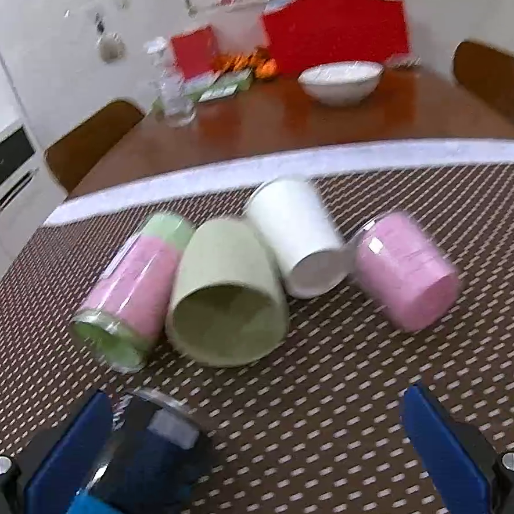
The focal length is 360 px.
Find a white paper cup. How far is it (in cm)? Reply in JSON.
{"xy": [285, 211], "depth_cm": 27.9}
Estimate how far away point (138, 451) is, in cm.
15.9
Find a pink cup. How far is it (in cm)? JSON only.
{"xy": [401, 268], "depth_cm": 21.9}
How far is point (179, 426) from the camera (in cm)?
17.6
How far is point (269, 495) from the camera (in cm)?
18.8
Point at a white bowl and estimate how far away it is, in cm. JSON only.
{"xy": [337, 85], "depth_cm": 57.2}
